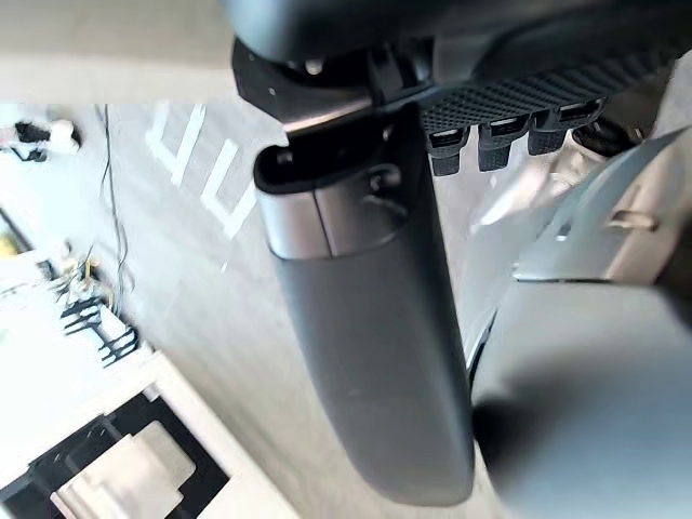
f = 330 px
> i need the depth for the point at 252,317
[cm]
103.6 cm.
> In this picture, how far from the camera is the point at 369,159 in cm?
5.0 cm.
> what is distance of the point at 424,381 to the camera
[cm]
6.5 cm.
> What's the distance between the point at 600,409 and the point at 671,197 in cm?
5.3 cm.
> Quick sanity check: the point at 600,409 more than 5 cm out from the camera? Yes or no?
Yes.
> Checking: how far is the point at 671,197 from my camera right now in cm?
7.7 cm.
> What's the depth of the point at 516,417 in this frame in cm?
7.9 cm.
